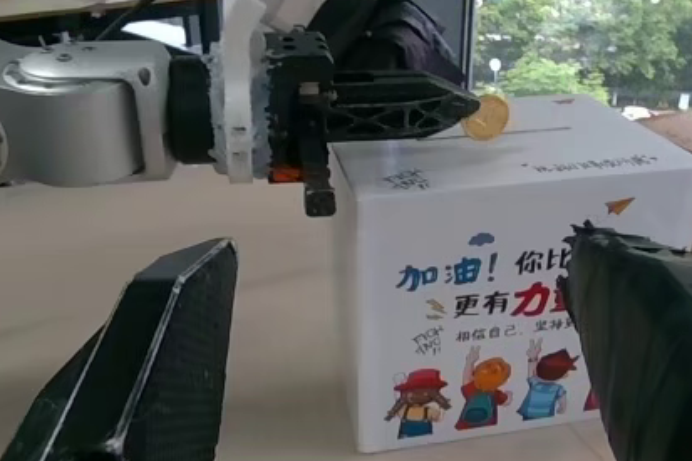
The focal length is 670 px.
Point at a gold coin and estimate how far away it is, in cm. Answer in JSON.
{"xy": [486, 124], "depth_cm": 30.8}
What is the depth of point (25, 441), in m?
0.061
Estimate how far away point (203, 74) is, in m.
0.282
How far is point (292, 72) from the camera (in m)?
0.268
